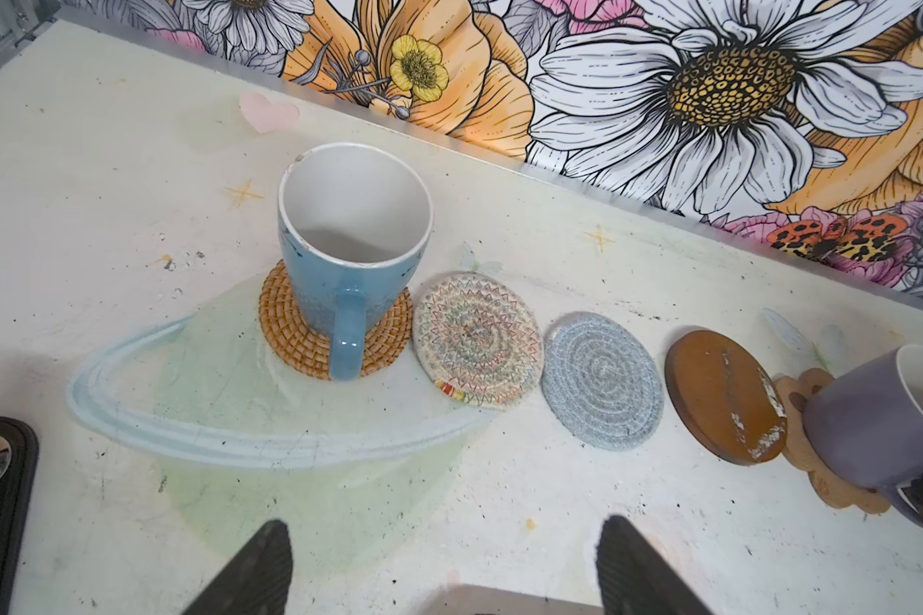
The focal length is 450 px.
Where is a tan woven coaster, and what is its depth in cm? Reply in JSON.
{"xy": [298, 344], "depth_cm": 29.9}
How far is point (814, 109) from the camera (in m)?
0.42
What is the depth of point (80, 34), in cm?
38.8
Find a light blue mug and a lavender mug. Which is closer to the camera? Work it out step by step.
Light blue mug: pixel (355, 206), depth ≈ 28.0 cm
Lavender mug: pixel (902, 421), depth ≈ 32.0 cm
Compare the depths: 28.0 < 32.0
Closer to the camera: light blue mug
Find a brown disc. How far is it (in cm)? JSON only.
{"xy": [721, 388], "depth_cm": 37.9}
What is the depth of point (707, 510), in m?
0.33
